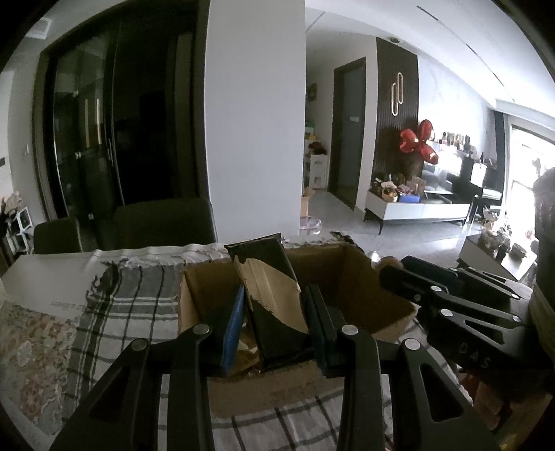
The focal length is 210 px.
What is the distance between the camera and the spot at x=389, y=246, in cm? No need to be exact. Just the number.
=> 193
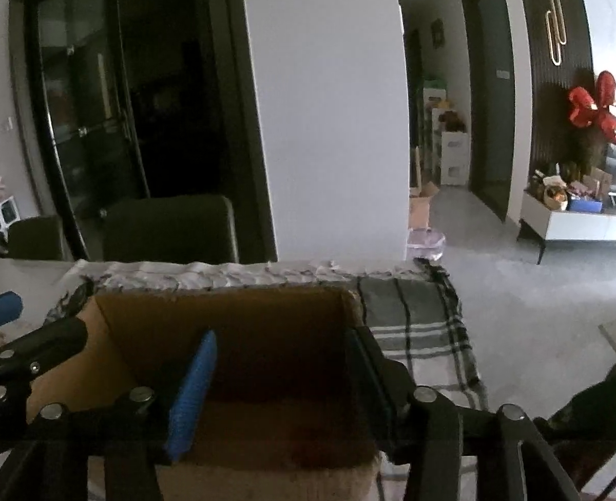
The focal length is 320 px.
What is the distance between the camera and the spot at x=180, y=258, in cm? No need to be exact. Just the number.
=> 65
